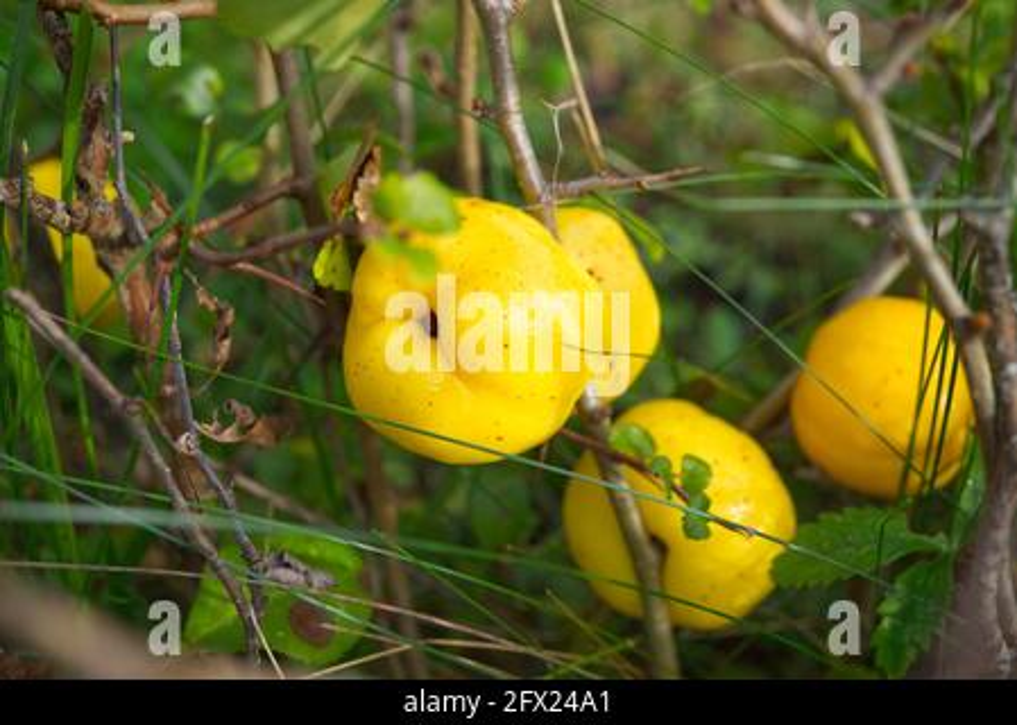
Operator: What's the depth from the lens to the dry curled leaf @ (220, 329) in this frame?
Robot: 14 inches
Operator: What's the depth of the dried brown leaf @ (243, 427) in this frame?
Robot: 15 inches
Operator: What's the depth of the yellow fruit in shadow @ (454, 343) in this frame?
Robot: 14 inches
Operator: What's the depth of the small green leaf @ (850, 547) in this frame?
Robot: 15 inches
